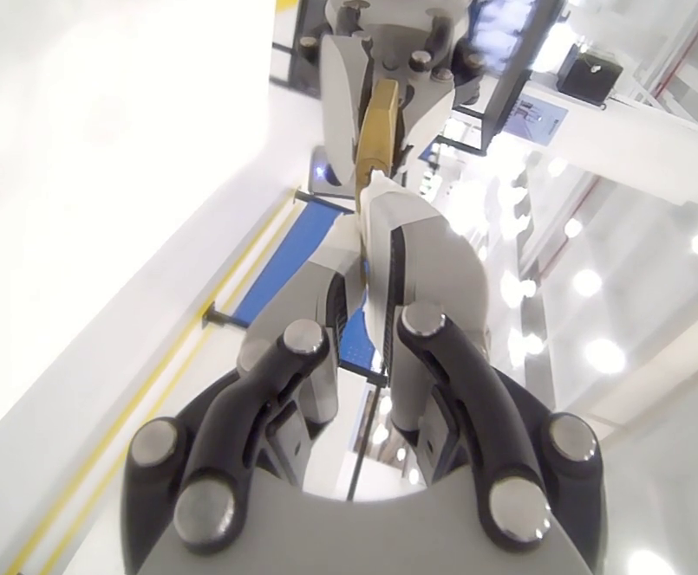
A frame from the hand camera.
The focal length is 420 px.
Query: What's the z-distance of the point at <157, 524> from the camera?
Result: 68 mm
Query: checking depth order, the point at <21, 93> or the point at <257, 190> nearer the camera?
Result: the point at <21, 93>
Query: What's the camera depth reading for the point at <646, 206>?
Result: 4186 mm
